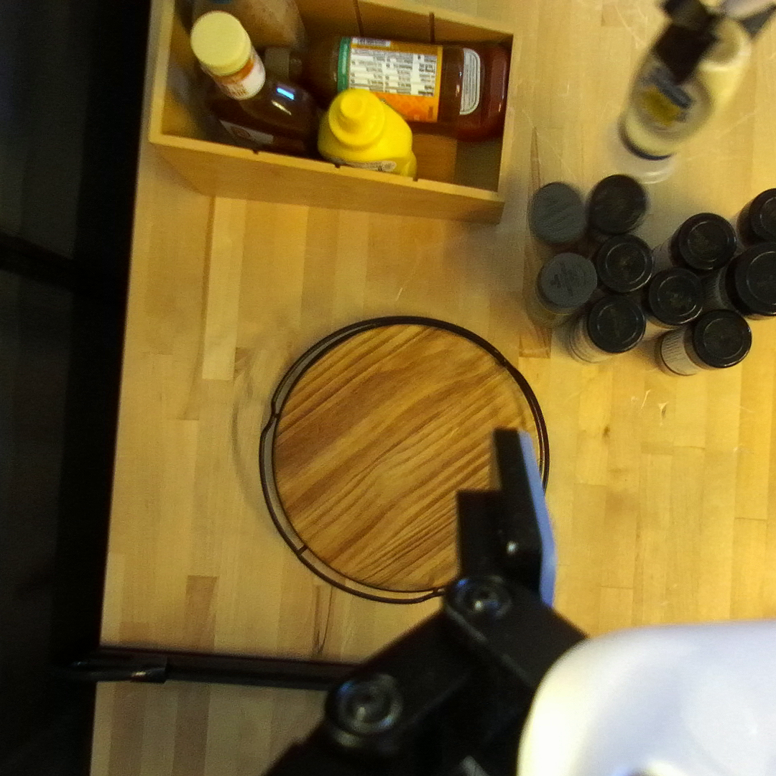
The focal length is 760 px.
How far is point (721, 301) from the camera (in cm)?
57.3
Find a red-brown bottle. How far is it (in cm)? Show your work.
Pixel: (470, 90)
Opposite edges: (308, 84), (507, 93)
Size in pixels = √((507 − 308)² + (93 − 84)²) = 199 px
Real size ≈ 16.3 cm
Depth = focal length × real size ÷ size in pixels = 760 × 16.3 ÷ 199 = 62.3 cm
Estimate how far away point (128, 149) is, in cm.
98.4
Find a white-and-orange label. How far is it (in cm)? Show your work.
Pixel: (391, 72)
Opposite edges: (336, 73), (439, 84)
Size in pixels = √((439 − 336)² + (84 − 73)²) = 104 px
Real size ≈ 7.9 cm
Depth = focal length × real size ÷ size in pixels = 760 × 7.9 ÷ 104 = 57.7 cm
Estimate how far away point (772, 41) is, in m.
0.675
